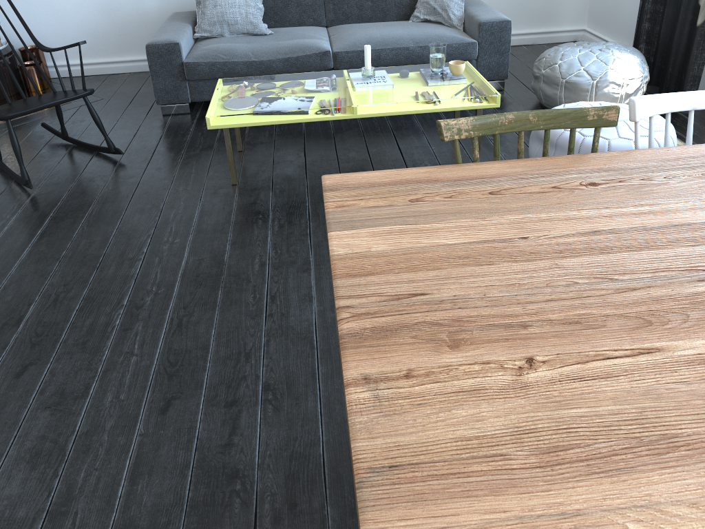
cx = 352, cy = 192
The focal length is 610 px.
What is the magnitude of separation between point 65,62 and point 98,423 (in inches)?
156

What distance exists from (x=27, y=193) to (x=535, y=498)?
3.06m

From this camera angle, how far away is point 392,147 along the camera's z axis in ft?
11.1

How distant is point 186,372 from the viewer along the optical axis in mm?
1911

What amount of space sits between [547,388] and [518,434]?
0.10 m

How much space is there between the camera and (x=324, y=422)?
171 centimetres

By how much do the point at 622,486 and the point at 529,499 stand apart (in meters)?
0.11

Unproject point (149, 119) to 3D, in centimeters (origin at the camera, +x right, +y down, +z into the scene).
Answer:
(-134, -48, 398)

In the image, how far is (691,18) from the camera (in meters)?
3.61

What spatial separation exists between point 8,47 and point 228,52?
1.91 metres

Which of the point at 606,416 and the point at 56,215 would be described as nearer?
the point at 606,416

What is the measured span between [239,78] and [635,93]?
1012 centimetres

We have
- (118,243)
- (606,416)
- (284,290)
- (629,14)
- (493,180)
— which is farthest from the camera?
(629,14)

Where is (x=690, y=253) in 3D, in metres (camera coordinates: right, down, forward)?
(0.63, 0.11, 1.13)

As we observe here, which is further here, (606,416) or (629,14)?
(629,14)

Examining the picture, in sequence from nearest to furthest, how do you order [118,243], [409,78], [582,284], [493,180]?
[582,284], [493,180], [118,243], [409,78]

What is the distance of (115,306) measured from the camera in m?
2.23

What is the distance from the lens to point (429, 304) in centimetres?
103

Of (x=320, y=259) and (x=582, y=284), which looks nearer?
(x=582, y=284)

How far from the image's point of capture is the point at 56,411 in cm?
179

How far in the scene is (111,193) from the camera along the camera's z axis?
3050 mm

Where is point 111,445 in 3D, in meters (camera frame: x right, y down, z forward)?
(-0.67, 0.70, 1.67)

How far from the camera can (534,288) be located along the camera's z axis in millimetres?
1056
